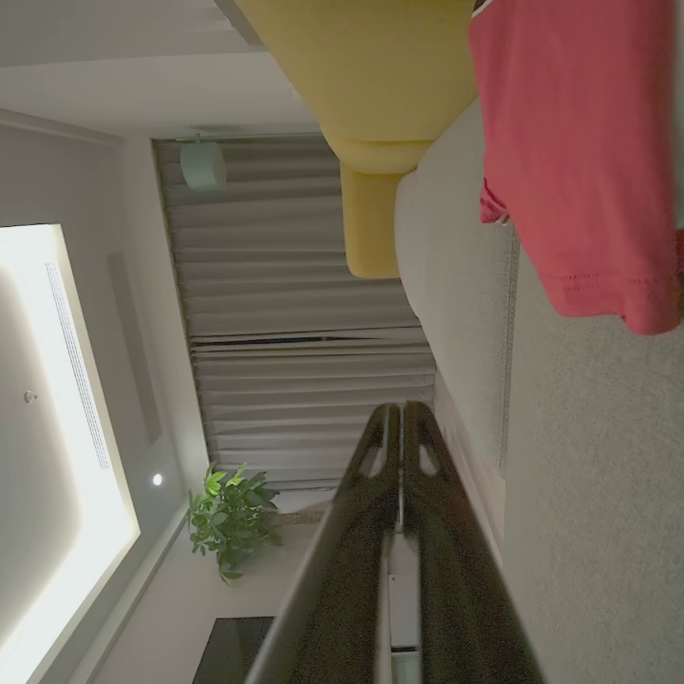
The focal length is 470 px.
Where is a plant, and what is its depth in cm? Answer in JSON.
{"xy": [229, 519], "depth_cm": 334.0}
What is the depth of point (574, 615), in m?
0.266
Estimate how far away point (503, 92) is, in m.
0.204
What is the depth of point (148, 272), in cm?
355.8
